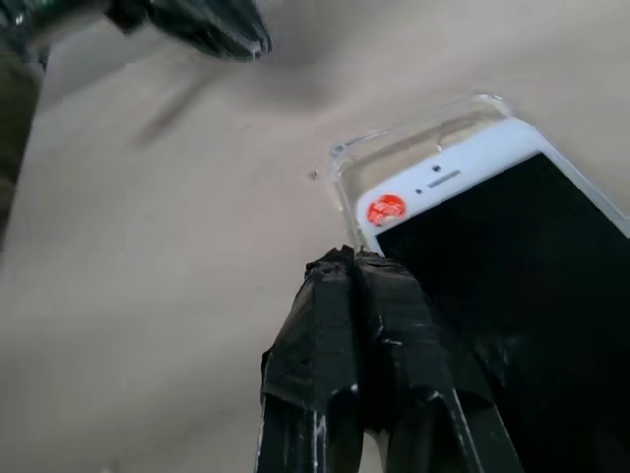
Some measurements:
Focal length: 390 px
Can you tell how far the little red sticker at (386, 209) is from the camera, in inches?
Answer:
4.8 inches
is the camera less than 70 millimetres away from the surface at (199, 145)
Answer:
no
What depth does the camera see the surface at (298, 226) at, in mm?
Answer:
130 millimetres
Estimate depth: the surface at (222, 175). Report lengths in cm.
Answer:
15.1 centimetres
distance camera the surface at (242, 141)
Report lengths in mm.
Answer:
156 millimetres
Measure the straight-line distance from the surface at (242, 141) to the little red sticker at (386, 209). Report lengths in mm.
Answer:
68 millimetres
